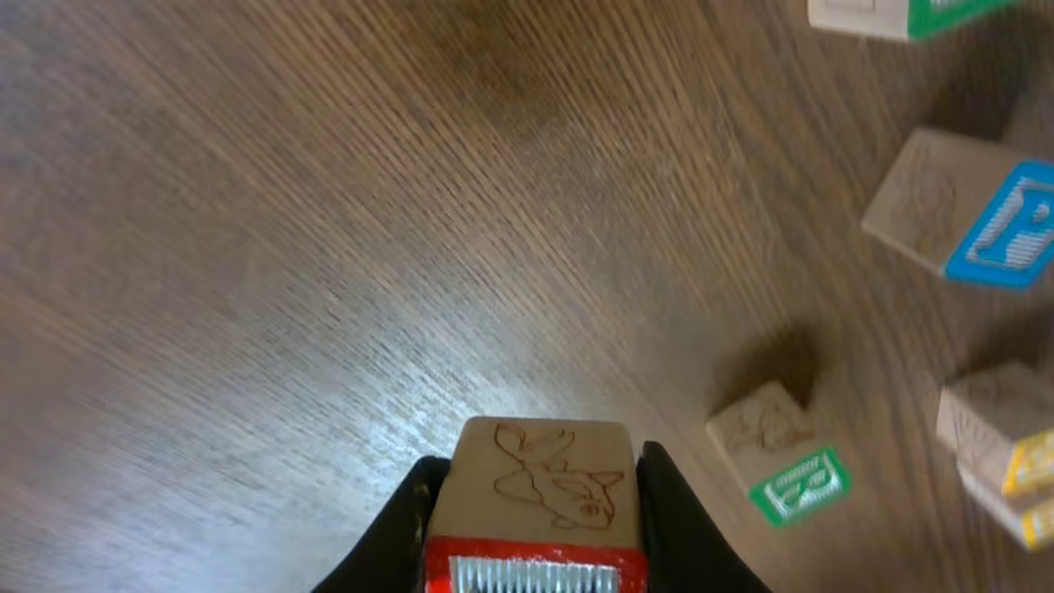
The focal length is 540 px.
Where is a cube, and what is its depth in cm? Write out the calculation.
Position in the image: (960, 208)
Opposite edges: (945, 276), (989, 143)
Apparent size = √((989 - 945)² + (276 - 143)²) = 140 px
True size ≈ 3.3 cm
Depth = focal length × true size / apparent size = 540 × 3.3 / 140 = 12.7 cm
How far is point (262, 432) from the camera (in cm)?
16.3
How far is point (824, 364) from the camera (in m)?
0.188
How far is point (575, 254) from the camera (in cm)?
14.8
